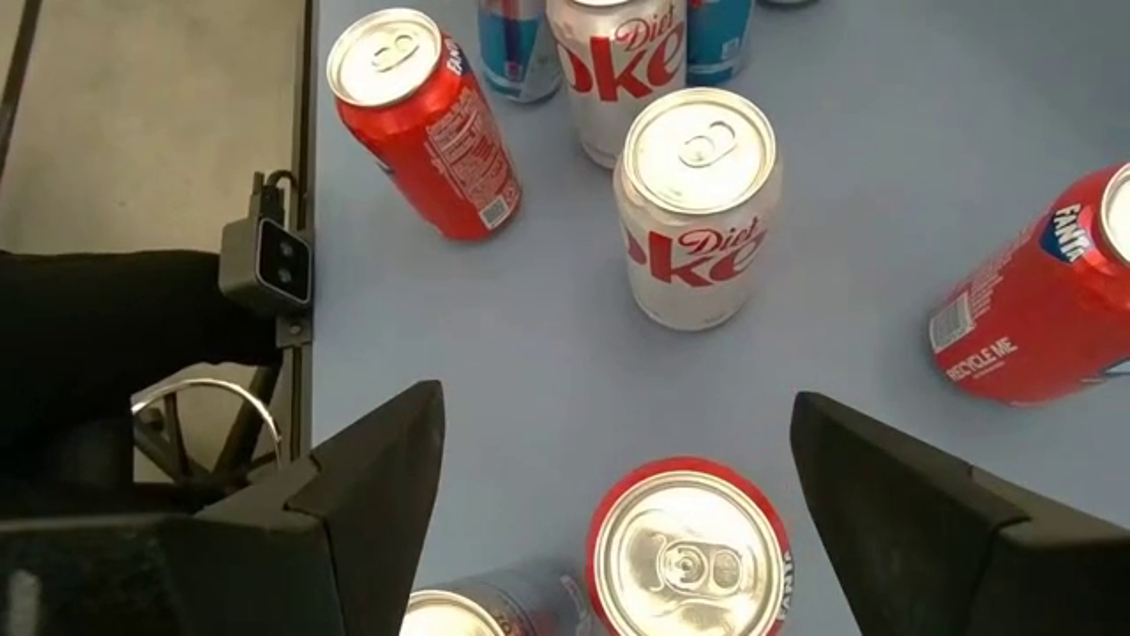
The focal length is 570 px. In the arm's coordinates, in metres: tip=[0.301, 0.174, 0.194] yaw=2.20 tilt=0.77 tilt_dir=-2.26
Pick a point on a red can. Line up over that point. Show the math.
Red can: pixel (687, 557)
Spot straight below the gripper: (664, 468)
Gap right in the picture ≈ 0.006 m
Gap up in the picture ≈ -0.026 m
Picture right, in the arm's axes = (cos(yaw), sin(yaw)) = (cos(2.20), sin(2.20)) = (-0.589, 0.808)
Picture up, in the arm's axes = (-sin(yaw), cos(yaw)) = (-0.808, -0.589)
Move = gap right · picture right + gap up · picture up = 0.006 · (-0.589, 0.808) + (-0.026) · (-0.808, -0.589) = (0.017, 0.020) m
Target = tip + move = (0.301, 0.174) + (0.017, 0.020) = (0.318, 0.194) m
Length of the move = √(0.017² + 0.020²) = 0.026 m
Already lined up (within 0.02 m)? 0.026 ≥ 0.02, so no
